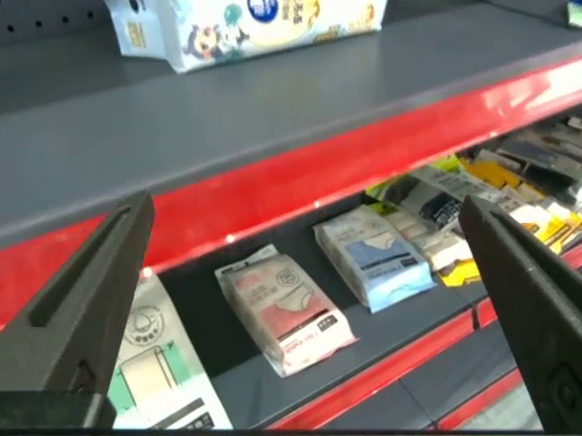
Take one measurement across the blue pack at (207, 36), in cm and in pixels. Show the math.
Real size ≈ 20.1 cm
Edge pixels: (117, 36), (343, 36)
Size in pixels = 343 − 117 = 226 px
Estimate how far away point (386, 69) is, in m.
0.32
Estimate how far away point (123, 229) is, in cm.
11.0
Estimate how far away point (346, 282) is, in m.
0.67
